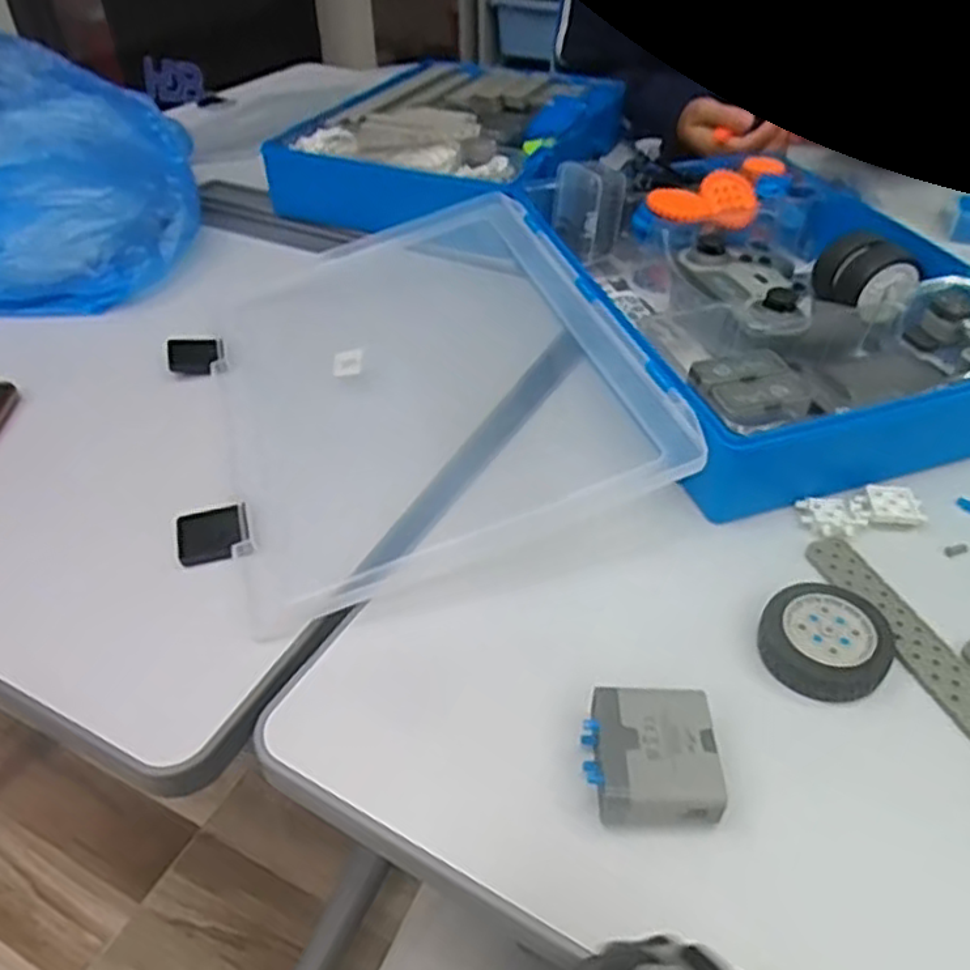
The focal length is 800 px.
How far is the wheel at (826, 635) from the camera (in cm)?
39.6
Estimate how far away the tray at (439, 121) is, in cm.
85.2
